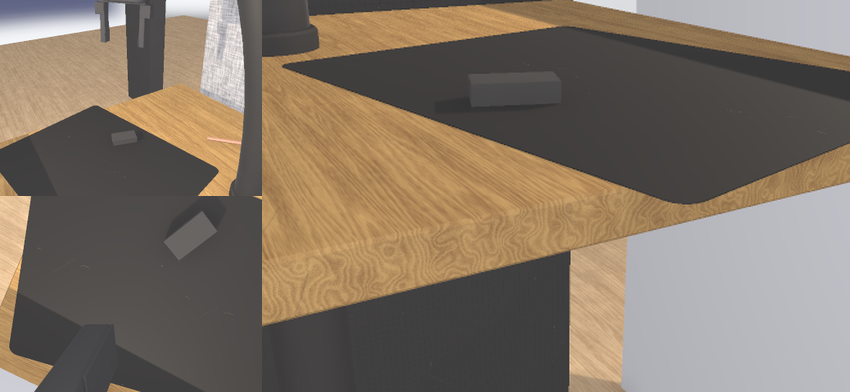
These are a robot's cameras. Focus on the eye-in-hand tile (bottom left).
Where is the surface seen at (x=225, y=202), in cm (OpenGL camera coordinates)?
(12.3, 11.9, -33.0)

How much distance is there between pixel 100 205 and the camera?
368 millimetres

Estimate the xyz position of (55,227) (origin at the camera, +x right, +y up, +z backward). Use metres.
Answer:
(-0.102, 0.092, -0.394)

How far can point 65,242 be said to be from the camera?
1.312 feet

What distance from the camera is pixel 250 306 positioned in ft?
1.237

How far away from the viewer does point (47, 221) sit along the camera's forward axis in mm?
393

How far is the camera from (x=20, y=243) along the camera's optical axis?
1.289 metres

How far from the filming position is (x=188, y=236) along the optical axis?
0.341m

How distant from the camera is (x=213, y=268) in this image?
14.47 inches

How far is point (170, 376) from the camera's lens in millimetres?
454

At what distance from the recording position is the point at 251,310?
379 mm
